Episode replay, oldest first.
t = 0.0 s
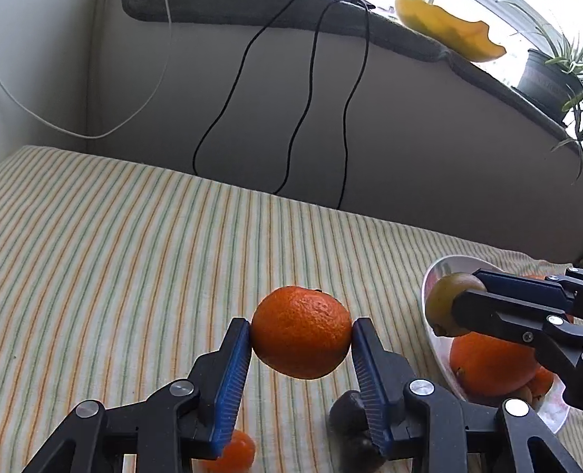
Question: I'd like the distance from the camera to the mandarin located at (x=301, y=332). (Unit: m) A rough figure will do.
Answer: The mandarin located at (x=301, y=332) sits about 0.11 m away.

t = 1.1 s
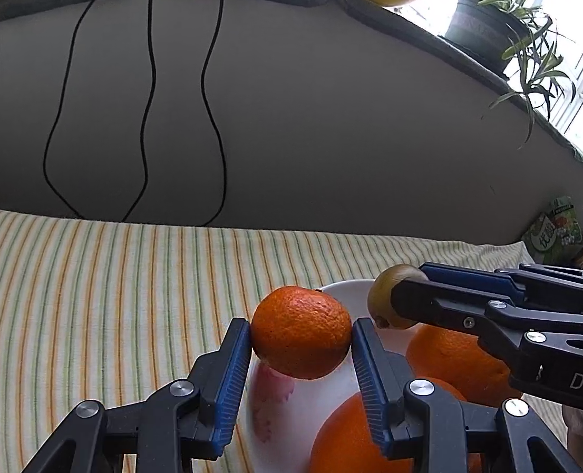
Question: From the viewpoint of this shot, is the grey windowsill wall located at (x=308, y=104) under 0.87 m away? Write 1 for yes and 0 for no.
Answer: 1

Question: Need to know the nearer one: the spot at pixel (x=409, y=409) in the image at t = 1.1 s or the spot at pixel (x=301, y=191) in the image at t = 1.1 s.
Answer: The spot at pixel (x=409, y=409) in the image at t = 1.1 s is nearer.

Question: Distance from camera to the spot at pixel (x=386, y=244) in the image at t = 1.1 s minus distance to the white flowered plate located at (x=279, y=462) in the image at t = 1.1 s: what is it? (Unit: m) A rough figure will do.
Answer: The gap is 0.18 m.

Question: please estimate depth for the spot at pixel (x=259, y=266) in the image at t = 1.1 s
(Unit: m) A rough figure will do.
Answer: 0.22 m from the camera.

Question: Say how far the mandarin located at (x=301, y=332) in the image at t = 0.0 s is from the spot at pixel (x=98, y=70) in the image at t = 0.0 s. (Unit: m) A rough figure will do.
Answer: I get 0.45 m.

